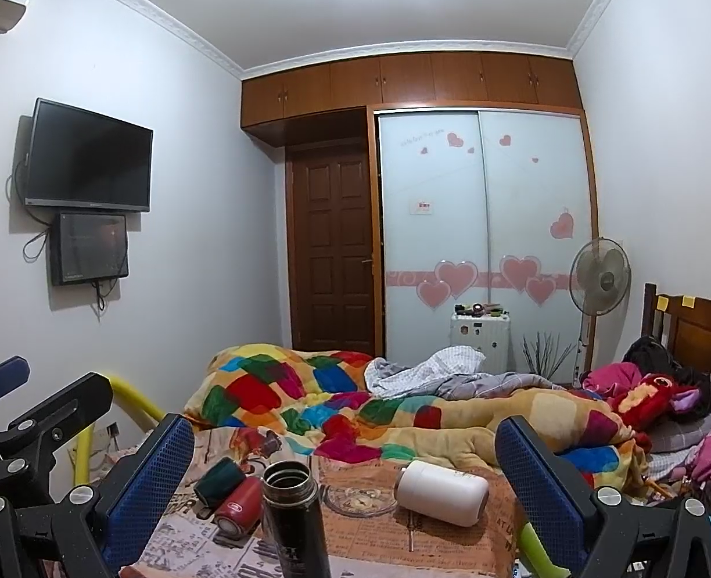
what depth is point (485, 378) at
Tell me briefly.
In this image, the depth of point (485, 378) is roughly 1.04 meters.
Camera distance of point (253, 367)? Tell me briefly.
Looking through the camera, point (253, 367) is about 1.17 meters away.
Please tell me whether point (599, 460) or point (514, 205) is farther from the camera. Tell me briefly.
Comparing how far point (599, 460) and point (514, 205) are from the camera, the farther is point (514, 205).
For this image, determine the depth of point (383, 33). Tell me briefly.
The estimated depth of point (383, 33) from the camera is 2.08 meters.
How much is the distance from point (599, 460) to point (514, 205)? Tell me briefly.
The 3D distance between point (599, 460) and point (514, 205) comes to 1.91 meters.
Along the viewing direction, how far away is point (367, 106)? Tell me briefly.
Measured from the camera, point (367, 106) is 2.35 meters away.
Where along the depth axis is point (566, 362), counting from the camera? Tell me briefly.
Point (566, 362) is at a depth of 2.15 meters.
